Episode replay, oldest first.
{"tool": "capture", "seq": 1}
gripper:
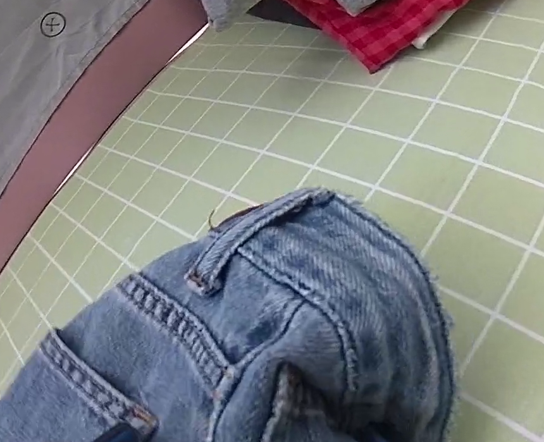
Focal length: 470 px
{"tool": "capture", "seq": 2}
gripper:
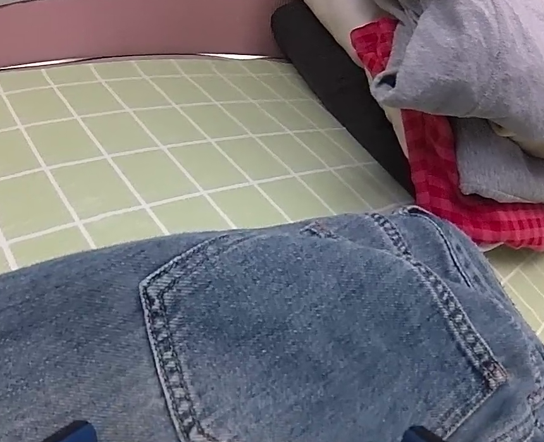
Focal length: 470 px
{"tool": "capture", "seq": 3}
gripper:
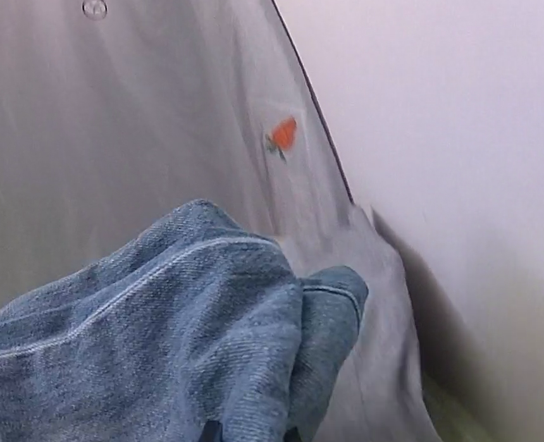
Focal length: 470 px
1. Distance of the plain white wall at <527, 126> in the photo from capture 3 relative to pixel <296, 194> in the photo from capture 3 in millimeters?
364 mm.
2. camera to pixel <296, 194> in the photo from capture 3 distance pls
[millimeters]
549 mm.
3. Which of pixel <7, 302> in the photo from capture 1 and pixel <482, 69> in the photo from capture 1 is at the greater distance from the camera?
Pixel <7, 302> in the photo from capture 1.
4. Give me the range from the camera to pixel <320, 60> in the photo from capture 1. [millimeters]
376 mm.
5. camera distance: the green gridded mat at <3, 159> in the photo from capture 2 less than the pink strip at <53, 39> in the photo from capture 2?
Yes.
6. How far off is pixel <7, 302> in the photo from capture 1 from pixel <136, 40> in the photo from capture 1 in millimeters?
314 mm.
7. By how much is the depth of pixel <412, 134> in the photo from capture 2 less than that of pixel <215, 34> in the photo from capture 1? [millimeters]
169 mm.
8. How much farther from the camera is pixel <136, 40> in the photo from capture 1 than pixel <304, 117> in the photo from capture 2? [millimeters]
86 mm.
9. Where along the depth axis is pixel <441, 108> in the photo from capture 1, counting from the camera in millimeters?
284 mm.
